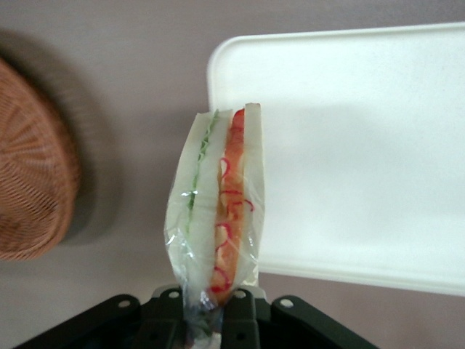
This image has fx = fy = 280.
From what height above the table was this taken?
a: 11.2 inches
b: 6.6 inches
a
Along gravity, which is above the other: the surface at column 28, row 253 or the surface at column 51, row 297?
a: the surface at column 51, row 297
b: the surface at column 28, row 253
b
